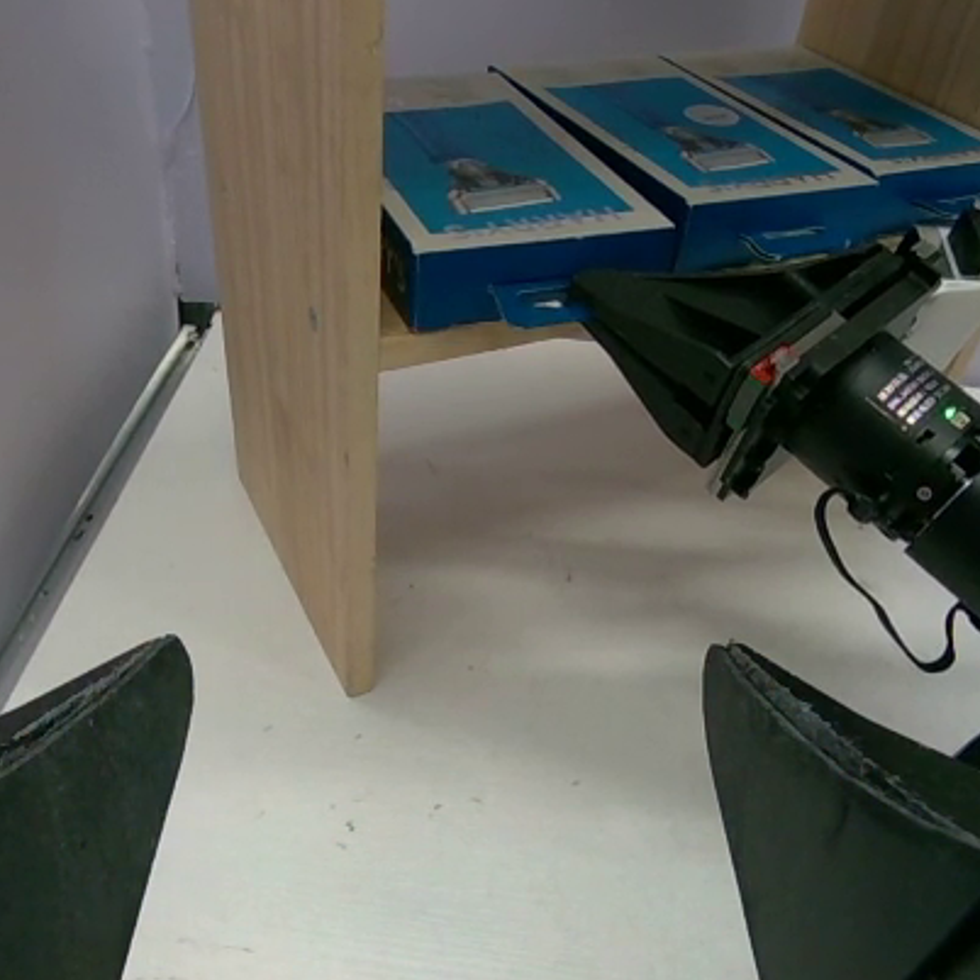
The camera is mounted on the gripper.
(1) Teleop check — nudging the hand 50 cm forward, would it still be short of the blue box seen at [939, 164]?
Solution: No.
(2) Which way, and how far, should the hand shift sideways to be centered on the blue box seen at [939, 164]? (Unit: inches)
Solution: Maybe 8.8 in right.
